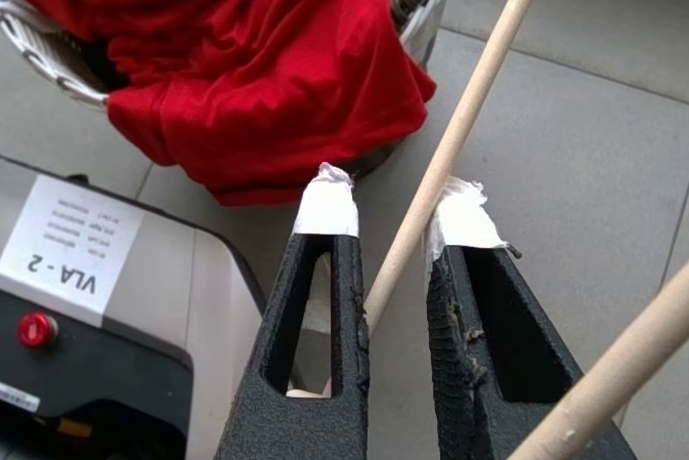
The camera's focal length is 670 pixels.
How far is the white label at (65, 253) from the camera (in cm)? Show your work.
True size ≈ 8.6 cm
Opposite edges: (50, 294), (88, 191)
Size in pixels = sqrt((88 - 50)^2 + (294 - 191)^2) = 110 px
Distance from the camera = focal length * true size / size in pixels = 670 * 8.6 / 110 = 52.4 cm
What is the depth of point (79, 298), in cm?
51.9
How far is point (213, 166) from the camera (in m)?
0.460
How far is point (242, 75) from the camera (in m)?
0.444
